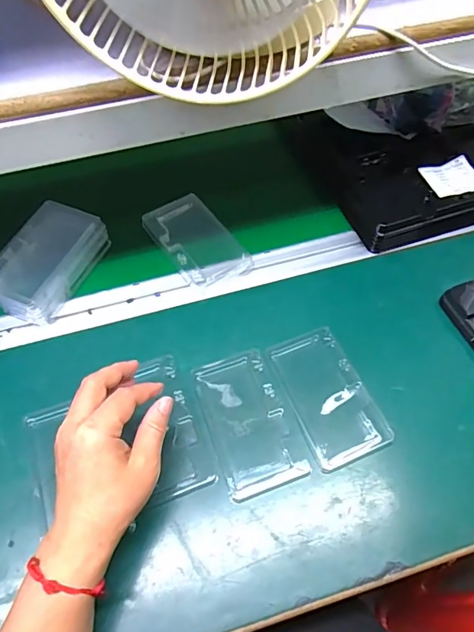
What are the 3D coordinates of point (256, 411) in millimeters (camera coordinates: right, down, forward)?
(18, 89, 438)

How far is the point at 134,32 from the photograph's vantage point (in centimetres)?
30.8

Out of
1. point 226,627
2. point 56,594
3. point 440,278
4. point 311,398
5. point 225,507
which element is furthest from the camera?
point 440,278

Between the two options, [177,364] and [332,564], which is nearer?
[332,564]

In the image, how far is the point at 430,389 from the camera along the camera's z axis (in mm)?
453

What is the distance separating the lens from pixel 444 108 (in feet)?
1.825

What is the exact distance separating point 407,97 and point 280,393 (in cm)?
37.9

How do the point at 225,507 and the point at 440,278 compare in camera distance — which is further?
the point at 440,278

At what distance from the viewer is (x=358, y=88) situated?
392 millimetres

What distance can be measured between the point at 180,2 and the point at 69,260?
0.926 feet

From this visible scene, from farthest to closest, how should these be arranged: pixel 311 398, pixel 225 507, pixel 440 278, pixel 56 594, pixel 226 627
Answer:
1. pixel 440 278
2. pixel 311 398
3. pixel 225 507
4. pixel 226 627
5. pixel 56 594

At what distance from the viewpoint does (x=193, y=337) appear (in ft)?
1.577

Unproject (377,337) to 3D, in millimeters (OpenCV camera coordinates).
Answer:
(142, 21, 476)

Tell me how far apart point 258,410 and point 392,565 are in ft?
0.542

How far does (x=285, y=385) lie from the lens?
0.449 metres

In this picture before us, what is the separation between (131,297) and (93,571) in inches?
11.16

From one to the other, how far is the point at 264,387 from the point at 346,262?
0.609 feet

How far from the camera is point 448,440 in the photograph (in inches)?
16.80

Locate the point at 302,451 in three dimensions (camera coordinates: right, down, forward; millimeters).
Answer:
(59, 121, 420)

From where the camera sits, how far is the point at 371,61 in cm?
37.8

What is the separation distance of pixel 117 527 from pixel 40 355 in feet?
0.694

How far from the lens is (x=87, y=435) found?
320 millimetres

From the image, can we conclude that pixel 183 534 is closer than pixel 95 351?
Yes
